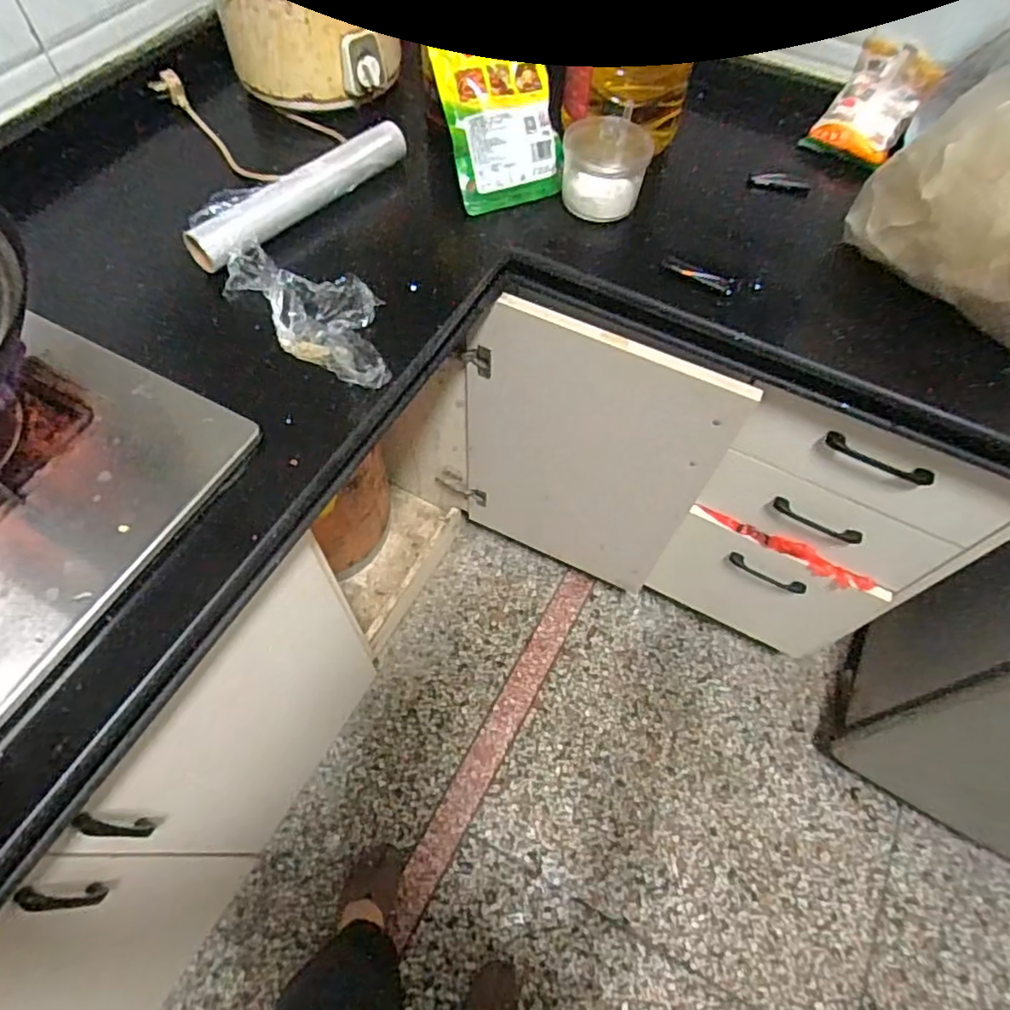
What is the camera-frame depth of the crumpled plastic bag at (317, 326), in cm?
64.8
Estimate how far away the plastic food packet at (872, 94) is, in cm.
81.0
